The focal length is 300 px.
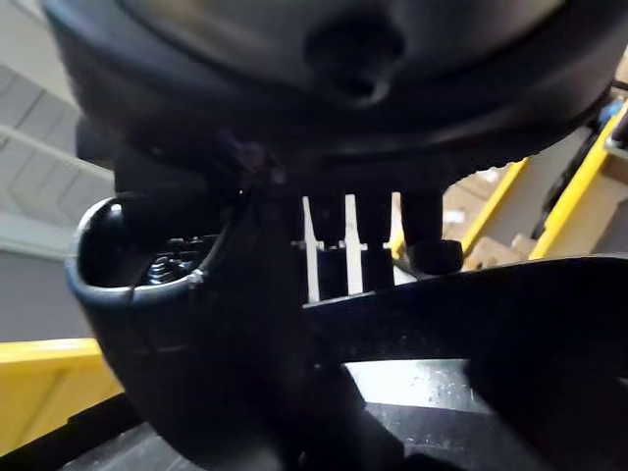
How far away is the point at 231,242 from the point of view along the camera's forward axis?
0.055 metres

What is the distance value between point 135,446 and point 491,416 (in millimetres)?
145

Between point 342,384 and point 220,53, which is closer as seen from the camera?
point 220,53

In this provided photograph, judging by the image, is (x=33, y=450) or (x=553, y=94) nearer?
(x=553, y=94)

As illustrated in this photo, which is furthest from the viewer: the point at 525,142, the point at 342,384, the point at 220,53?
the point at 342,384

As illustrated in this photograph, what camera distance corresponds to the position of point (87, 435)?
5.37 inches

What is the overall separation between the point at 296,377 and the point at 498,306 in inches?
2.07

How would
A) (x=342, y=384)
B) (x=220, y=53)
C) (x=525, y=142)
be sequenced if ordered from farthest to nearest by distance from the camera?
(x=342, y=384)
(x=525, y=142)
(x=220, y=53)

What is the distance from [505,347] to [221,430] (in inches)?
2.90

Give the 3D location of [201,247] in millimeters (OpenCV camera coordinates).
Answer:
(-23, 1, 58)

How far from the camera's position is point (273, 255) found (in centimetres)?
6.1

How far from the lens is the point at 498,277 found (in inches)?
2.90

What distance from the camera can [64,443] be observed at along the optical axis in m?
0.124

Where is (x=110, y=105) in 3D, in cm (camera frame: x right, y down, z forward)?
(-3.3, -2.1, 4.6)

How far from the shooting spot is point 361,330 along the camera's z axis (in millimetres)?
90

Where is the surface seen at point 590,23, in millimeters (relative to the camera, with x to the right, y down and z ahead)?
(49, -39, 51)

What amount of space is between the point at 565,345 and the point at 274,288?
0.235 feet

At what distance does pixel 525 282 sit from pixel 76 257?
96 millimetres

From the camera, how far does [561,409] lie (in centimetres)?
8.8

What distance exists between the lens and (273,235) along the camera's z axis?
61mm

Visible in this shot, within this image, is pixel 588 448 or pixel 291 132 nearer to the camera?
pixel 291 132

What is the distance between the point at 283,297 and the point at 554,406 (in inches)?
3.61

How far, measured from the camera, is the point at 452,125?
0.058 meters
